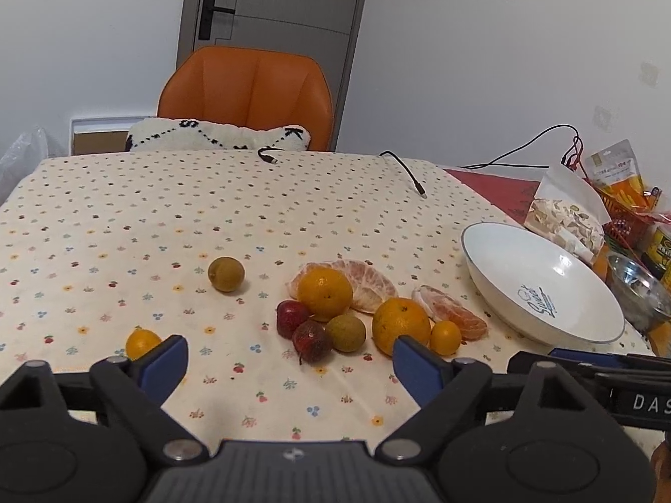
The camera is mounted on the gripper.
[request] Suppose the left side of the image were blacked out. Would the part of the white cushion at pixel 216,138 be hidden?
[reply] Yes
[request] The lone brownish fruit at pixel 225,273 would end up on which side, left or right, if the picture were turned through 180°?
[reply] Right
